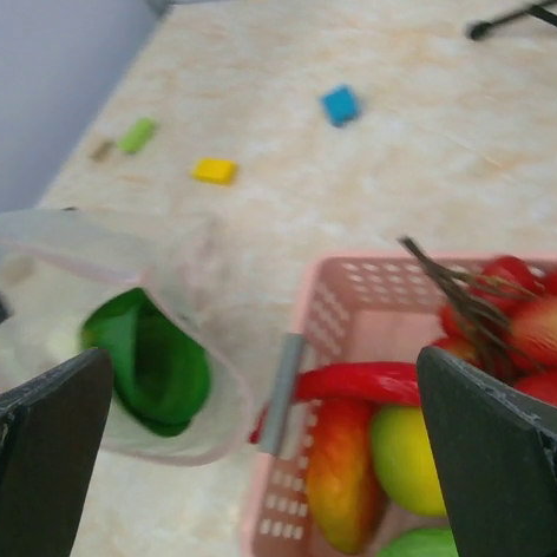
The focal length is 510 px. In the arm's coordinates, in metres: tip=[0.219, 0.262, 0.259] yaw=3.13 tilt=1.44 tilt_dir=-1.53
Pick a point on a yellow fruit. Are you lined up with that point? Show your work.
Yellow fruit: pixel (400, 443)
Going straight down, the gripper lands at: (395, 480)
Gap right in the image ≈ 0.007 m
Gap up in the image ≈ 0.018 m
Image right, in the arm's axes = (cos(yaw), sin(yaw)) = (cos(3.13), sin(3.13)) = (-1.000, 0.012)
Image up, in the arm's axes = (-sin(yaw), cos(yaw)) = (-0.012, -1.000)
Move = gap right · image right + gap up · image up = 0.007 · (-1.000, 0.012) + 0.018 · (-0.012, -1.000) = (-0.007, -0.018) m
Goal = tip + move = (0.219, 0.262) + (-0.007, -0.018) = (0.212, 0.244) m
Length of the move = √((-0.007)² + (-0.018)²) = 0.019 m
Lined up (within 0.02 m)? 0.019 < 0.02, so yes
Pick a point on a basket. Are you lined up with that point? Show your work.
Basket: pixel (369, 300)
Going straight down, the gripper lands at: (395, 480)
Gap right in the image ≈ -0.011 m
Gap up in the image ≈ 0.143 m
Image right, in the arm's axes = (cos(yaw), sin(yaw)) = (cos(3.13), sin(3.13)) = (-1.000, 0.012)
Image up, in the arm's axes = (-sin(yaw), cos(yaw)) = (-0.012, -1.000)
Move = gap right · image right + gap up · image up = -0.011 · (-1.000, 0.012) + 0.143 · (-0.012, -1.000) = (0.009, -0.143) m
Goal = tip + move = (0.219, 0.262) + (0.009, -0.143) = (0.228, 0.119) m
Length of the move = √(0.009² + (-0.143)²) = 0.143 m
Lined up (within 0.02 m)? 0.143 ≥ 0.02, so no
